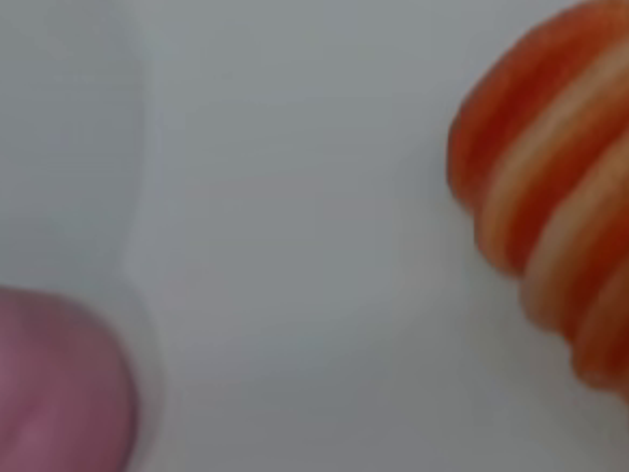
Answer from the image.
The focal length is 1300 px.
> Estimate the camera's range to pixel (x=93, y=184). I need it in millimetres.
~351 millimetres
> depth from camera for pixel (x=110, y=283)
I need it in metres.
~0.34 metres
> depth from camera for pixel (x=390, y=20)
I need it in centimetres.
~31 centimetres
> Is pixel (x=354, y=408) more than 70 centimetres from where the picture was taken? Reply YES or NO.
NO
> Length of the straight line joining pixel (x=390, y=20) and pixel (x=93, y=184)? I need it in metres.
~0.09 metres
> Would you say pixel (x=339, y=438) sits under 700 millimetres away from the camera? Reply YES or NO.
YES
